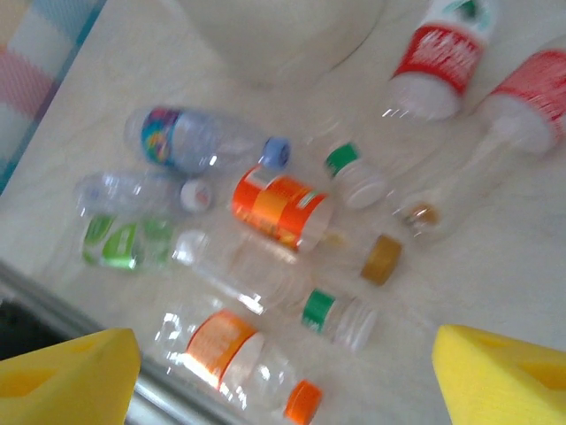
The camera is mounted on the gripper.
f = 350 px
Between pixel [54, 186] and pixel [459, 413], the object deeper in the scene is pixel [54, 186].
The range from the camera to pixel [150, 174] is 16in.
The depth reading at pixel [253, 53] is 14in.
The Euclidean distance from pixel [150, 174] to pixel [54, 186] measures 10in.
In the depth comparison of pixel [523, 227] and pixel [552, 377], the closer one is pixel [552, 377].
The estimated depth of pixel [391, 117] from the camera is 14in.
